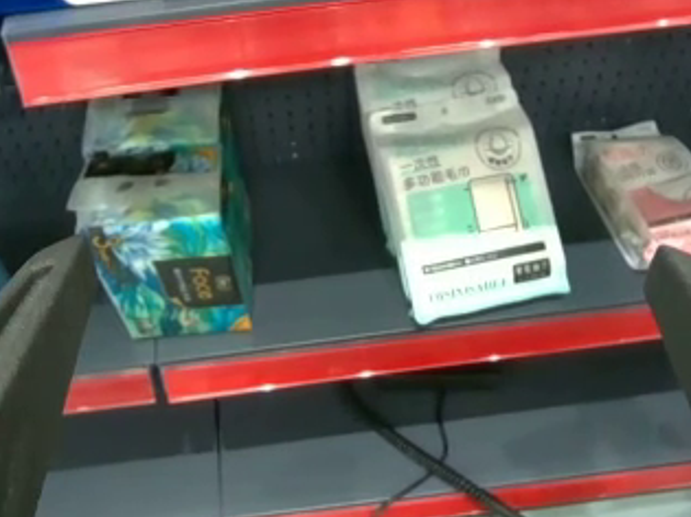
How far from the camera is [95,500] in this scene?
1032 millimetres

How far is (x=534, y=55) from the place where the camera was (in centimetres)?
87.3

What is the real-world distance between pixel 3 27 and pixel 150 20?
0.09 metres

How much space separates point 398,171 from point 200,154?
0.701ft

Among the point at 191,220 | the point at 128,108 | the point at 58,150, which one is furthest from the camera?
the point at 58,150

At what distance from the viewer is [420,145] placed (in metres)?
0.78

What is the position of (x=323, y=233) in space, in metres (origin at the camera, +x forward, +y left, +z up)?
(0.866, 0.028, 0.029)

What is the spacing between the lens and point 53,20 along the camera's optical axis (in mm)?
452

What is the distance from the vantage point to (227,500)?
3.384ft

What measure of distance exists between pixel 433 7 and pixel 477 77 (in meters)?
0.38

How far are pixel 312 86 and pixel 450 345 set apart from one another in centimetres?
35.3

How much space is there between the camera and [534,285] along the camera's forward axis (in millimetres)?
772

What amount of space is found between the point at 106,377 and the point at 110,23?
41.3 cm

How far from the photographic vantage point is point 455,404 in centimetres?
111.7

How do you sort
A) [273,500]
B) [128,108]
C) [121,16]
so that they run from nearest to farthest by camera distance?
[121,16], [128,108], [273,500]

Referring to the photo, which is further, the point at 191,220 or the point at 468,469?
the point at 468,469

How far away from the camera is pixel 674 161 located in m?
0.86

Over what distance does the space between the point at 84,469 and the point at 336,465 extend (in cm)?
38.3

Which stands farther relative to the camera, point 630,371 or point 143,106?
point 630,371

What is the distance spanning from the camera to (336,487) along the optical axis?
41.17 inches

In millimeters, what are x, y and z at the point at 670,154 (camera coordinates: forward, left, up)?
(869, -384, 123)

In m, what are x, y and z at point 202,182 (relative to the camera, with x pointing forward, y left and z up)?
(0.648, 0.130, 0.068)

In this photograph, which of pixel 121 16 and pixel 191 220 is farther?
pixel 191 220
